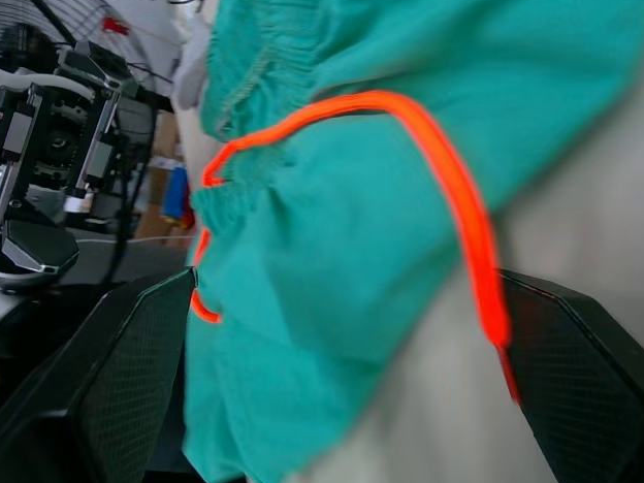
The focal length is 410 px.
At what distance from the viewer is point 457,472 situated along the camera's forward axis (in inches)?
4.18

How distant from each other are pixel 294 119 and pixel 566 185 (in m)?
0.088

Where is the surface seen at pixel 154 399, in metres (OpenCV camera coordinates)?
(-0.031, 0.029, 0.075)

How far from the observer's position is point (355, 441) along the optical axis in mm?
140

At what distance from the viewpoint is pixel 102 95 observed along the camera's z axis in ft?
0.677

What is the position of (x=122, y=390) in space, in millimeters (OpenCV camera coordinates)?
(-32, 24, 64)

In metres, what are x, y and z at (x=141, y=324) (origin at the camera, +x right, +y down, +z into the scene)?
(-0.032, 0.015, 0.071)

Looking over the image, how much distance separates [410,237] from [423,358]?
0.041 metres

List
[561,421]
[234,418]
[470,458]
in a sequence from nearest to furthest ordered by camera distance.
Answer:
[561,421] → [470,458] → [234,418]

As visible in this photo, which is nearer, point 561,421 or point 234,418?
point 561,421

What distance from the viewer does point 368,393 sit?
5.05 inches

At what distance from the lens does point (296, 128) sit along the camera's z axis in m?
0.142

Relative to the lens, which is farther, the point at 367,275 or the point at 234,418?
the point at 234,418

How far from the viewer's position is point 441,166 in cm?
9.0

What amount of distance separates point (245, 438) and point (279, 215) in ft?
0.294

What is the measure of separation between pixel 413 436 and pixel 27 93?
0.732 feet

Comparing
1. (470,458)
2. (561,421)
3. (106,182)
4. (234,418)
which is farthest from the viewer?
(106,182)

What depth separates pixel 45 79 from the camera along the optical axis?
0.191 m

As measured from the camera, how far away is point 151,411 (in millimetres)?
73

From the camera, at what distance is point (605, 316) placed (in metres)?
0.070

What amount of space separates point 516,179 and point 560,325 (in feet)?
0.114

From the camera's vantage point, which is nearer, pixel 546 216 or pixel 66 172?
pixel 546 216

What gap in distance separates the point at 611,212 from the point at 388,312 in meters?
0.057
